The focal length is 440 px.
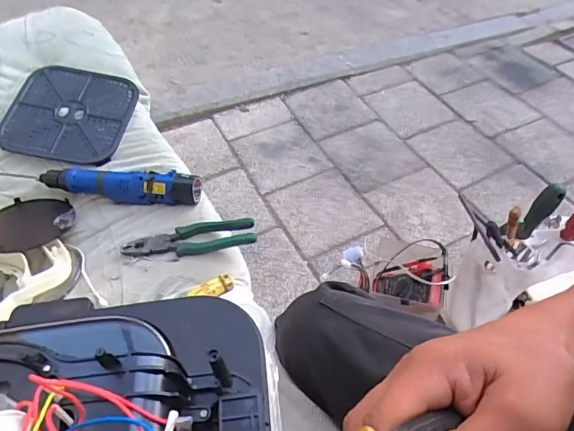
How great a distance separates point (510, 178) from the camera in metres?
1.297

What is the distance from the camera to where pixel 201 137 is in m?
1.343

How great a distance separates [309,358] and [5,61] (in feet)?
2.658

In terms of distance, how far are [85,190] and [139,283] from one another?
19.9 cm

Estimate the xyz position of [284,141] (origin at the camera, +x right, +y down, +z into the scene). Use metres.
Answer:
(-0.007, -0.227, 1.365)

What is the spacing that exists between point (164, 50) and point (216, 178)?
61.0 cm

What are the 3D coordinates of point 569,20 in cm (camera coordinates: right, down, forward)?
(122.1, -84.2, 194.9)

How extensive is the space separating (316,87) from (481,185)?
60.9cm

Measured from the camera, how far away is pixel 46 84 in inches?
32.64

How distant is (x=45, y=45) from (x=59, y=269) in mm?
486

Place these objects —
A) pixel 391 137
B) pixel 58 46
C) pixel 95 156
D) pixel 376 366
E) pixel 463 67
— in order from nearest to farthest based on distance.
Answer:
pixel 376 366 < pixel 95 156 < pixel 58 46 < pixel 391 137 < pixel 463 67

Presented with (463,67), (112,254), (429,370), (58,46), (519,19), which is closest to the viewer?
(429,370)

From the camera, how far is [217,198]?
1.210 m

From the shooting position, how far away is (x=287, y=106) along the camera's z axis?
1.427 meters

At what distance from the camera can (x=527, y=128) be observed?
1436mm

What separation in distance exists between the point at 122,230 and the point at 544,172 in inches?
47.59

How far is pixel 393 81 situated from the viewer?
5.138ft

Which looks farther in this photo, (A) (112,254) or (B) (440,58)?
(B) (440,58)

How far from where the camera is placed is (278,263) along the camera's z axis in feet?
3.608

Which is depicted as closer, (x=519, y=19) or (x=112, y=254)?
(x=112, y=254)

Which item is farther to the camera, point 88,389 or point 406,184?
point 406,184

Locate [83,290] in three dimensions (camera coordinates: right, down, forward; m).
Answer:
(-0.292, 0.108, 0.629)

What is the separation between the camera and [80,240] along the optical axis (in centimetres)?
69.9
